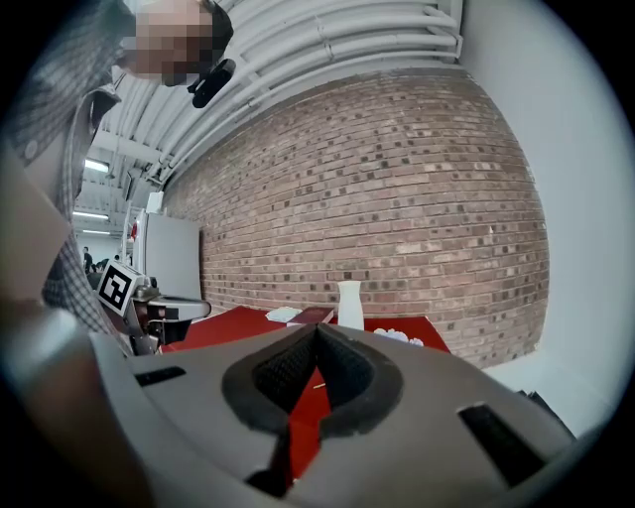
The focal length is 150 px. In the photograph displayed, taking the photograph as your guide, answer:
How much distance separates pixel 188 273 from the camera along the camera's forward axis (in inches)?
43.34

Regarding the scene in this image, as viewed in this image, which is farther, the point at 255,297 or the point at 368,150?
the point at 255,297

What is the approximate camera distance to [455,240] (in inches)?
22.59

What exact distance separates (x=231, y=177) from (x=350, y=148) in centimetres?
104.6

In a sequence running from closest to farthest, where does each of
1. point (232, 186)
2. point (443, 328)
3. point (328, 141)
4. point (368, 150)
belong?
point (443, 328), point (368, 150), point (328, 141), point (232, 186)

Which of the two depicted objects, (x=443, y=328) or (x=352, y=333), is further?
(x=443, y=328)

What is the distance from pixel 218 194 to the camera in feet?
4.01

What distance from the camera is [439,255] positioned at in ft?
1.99

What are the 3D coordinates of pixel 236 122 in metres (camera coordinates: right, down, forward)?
(-0.866, -1.403, 1.197)

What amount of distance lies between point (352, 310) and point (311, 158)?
907 mm

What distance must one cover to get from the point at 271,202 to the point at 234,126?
48.41 inches

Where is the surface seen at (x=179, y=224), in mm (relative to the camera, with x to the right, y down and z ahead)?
(-1216, -244, 1035)

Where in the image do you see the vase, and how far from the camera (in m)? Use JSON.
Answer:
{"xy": [350, 306], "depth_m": 0.482}

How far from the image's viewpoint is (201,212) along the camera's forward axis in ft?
4.38

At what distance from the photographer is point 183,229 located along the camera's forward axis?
107.1 centimetres

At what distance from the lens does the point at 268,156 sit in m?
1.01

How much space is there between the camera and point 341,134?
0.80m

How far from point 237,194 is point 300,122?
75.7 cm
